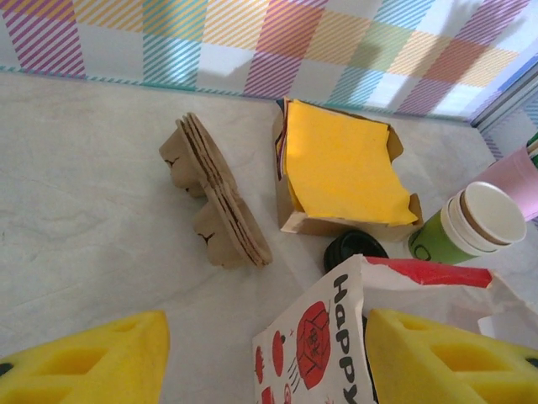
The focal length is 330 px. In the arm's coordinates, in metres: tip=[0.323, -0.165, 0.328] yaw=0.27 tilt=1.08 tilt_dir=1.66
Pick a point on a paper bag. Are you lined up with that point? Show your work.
Paper bag: pixel (308, 353)
Spot straight below the gripper: (172, 399)
Error right in the image ≈ 0.072 m
Error up in the image ≈ 0.017 m
Image right, in the arm's axes = (cos(yaw), sin(yaw)) = (cos(0.27), sin(0.27)) = (0.964, 0.267)
Image up, in the arm's axes = (-sin(yaw), cos(yaw)) = (-0.267, 0.964)
Move = error right × image right + error up × image up = 0.072 × (0.964, 0.267) + 0.017 × (-0.267, 0.964) = (0.065, 0.036) m
Target = tip + move = (0.323, -0.165) + (0.065, 0.036) = (0.388, -0.129) m
Distance to move = √(0.065² + 0.036²) = 0.074 m
Lined up (within 0.02 m)? 0.074 ≥ 0.02, so no
